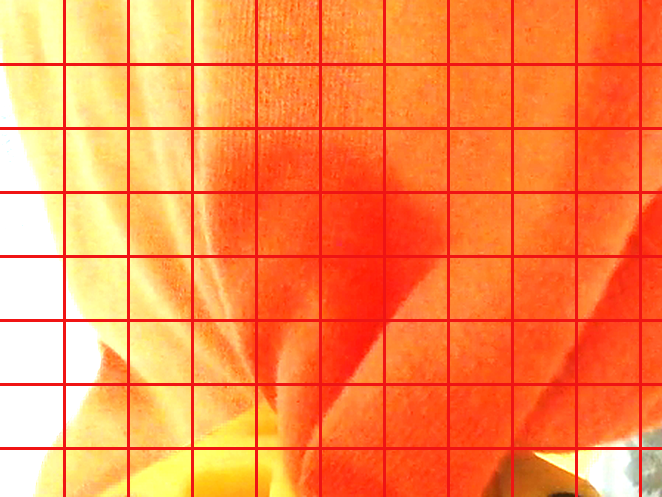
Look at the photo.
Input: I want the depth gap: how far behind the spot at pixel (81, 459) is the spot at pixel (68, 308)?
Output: About 2.9 inches.
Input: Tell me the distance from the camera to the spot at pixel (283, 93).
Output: About 2.6 inches.
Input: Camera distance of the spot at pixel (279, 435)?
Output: About 3.0 inches.
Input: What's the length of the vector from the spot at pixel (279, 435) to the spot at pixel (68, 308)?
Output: About 6.5 inches.
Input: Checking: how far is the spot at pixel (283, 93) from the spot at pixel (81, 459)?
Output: About 4.6 inches.
